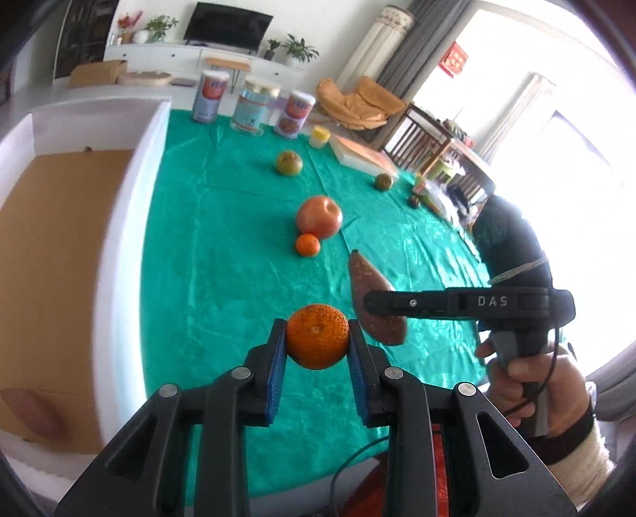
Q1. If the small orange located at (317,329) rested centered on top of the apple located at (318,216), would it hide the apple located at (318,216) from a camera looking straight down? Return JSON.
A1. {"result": "no"}

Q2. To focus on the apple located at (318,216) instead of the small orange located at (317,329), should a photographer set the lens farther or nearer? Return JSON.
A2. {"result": "farther"}

